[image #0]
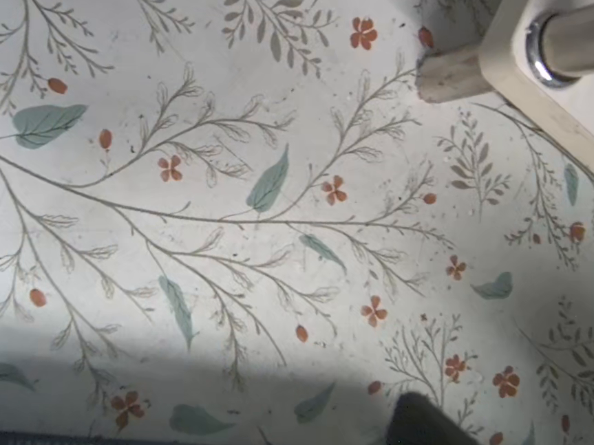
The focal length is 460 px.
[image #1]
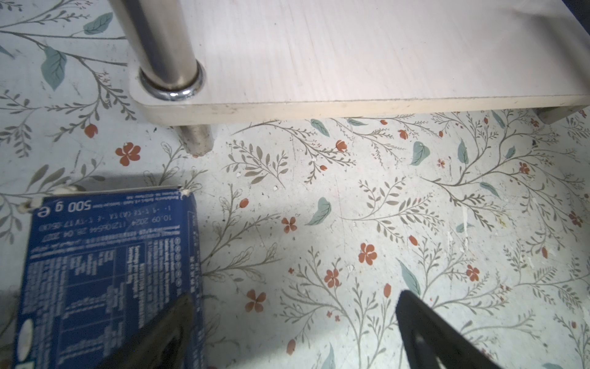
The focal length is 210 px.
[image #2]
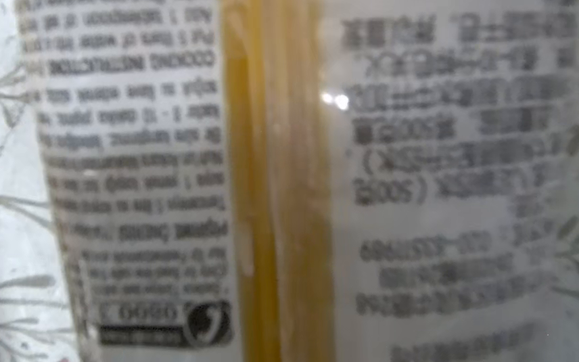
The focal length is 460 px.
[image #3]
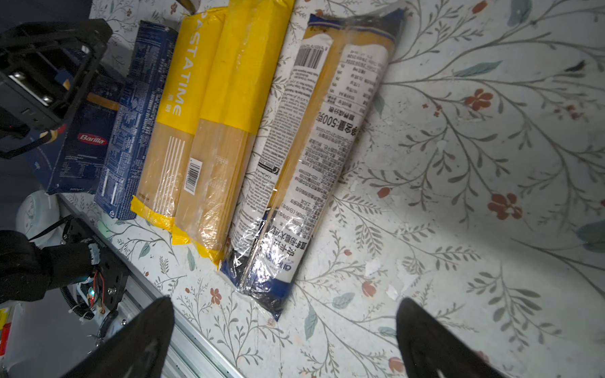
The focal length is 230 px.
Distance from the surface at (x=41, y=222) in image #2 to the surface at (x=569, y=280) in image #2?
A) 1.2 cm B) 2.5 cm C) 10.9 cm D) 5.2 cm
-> C) 10.9 cm
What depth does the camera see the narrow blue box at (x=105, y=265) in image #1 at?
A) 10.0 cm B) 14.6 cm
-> A) 10.0 cm
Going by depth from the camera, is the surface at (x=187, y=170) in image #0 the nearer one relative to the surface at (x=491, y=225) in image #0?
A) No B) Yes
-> B) Yes
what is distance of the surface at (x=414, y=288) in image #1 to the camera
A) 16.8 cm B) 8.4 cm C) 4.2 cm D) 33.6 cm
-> A) 16.8 cm
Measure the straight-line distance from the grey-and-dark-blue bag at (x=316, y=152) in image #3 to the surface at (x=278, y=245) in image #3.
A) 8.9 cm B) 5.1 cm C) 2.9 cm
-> A) 8.9 cm
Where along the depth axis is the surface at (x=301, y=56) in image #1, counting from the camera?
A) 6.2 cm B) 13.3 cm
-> B) 13.3 cm
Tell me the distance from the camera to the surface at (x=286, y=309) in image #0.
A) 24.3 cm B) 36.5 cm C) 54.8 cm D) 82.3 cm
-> A) 24.3 cm
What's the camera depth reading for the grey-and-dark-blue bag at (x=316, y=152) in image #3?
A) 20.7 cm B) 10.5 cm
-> A) 20.7 cm
